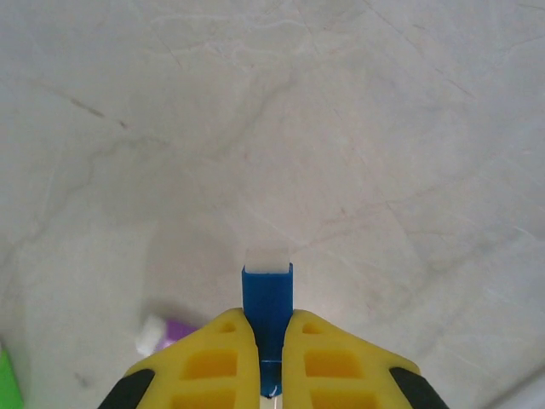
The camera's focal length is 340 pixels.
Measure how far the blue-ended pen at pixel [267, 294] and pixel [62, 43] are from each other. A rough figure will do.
About 4 inches

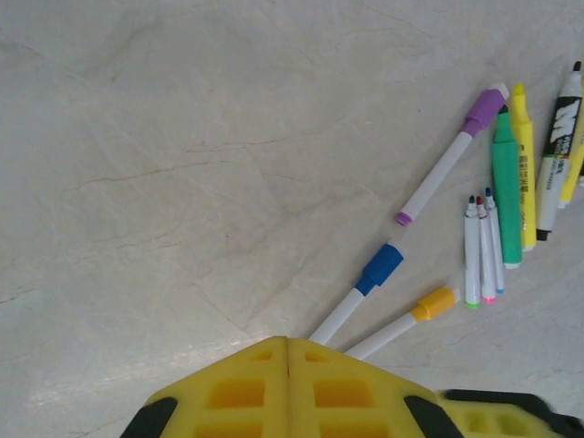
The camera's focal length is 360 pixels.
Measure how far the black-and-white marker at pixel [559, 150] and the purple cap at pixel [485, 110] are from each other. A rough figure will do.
About 3 inches

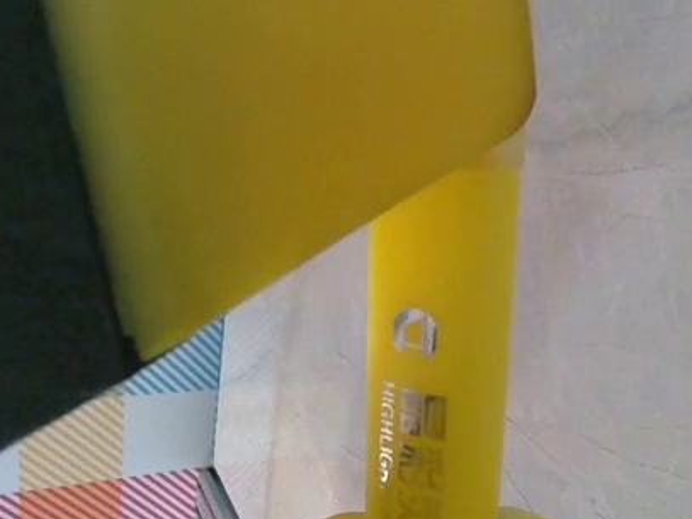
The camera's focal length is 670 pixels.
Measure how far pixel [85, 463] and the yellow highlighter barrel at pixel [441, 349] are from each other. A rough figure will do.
About 26 inches

